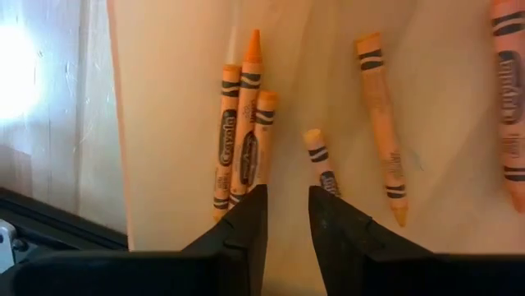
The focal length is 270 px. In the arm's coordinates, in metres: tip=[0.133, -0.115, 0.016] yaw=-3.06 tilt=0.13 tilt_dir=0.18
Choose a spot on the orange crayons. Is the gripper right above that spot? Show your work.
Orange crayons: at (244, 132)
Where the gripper would land: (292, 169)
Offset right in the image ≈ -0.022 m
Offset up in the image ≈ 0.020 m
Image right, in the arm's axes = (cos(yaw), sin(yaw)) = (cos(-3.06), sin(-3.06)) = (-0.997, -0.082)
Image up, in the arm's axes = (-sin(yaw), cos(yaw)) = (0.082, -0.997)
Move = offset right · image right + offset up · image up = -0.022 · (-0.997, -0.082) + 0.020 · (0.082, -0.997) = (0.024, -0.018) m
New position = tip + move = (0.133, -0.115) + (0.024, -0.018) = (0.157, -0.133) m
Length of the move = √(0.024² + (-0.018)²) = 0.030 m
Lined up (within 0.02 m)? 0.030 ≥ 0.02, so no
